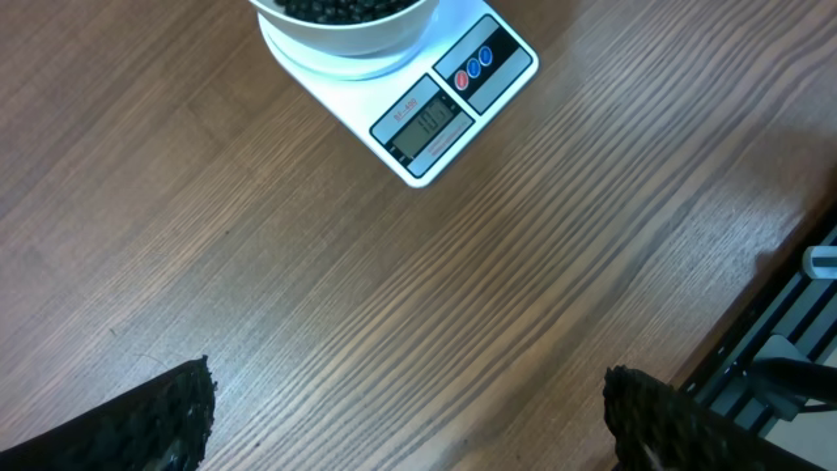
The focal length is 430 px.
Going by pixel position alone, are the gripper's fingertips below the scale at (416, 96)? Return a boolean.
true
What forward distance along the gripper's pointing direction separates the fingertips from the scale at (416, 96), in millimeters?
275
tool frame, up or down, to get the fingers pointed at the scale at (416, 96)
up
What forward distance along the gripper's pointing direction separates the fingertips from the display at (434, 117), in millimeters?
270
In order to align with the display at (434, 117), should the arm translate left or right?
right
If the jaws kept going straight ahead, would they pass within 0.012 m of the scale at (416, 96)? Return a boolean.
false
